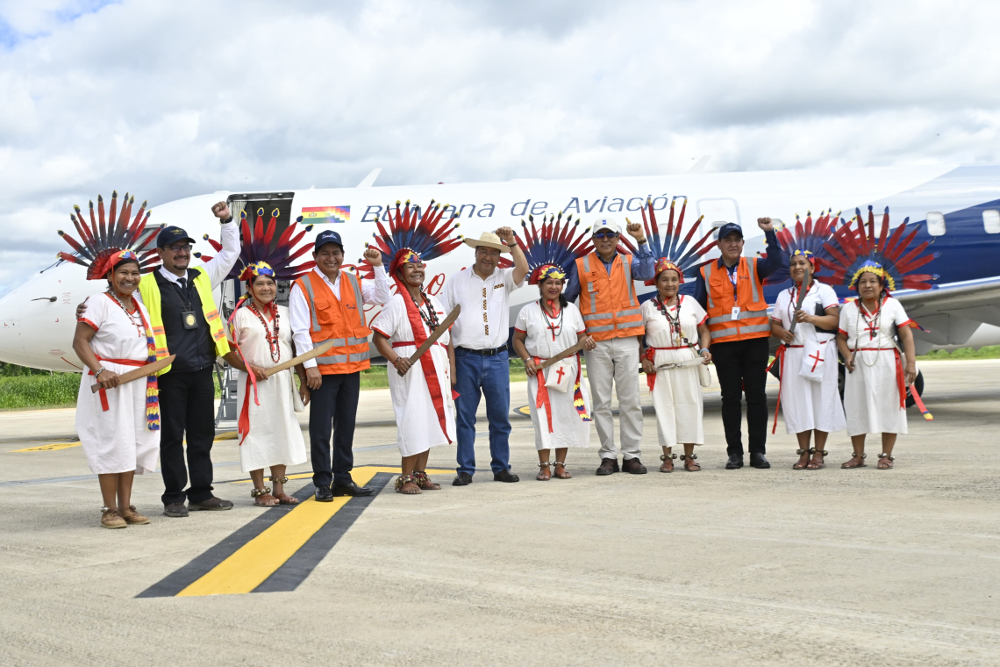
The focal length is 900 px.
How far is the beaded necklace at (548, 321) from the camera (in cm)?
710.2
